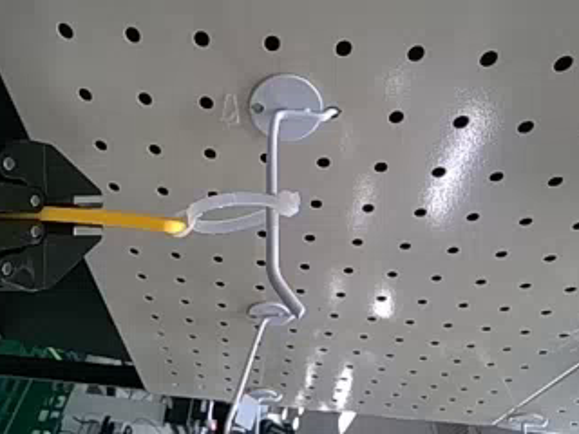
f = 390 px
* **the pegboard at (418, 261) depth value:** 0.257 m.
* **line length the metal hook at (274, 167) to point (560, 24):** 0.120 m.
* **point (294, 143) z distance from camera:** 0.195 m.
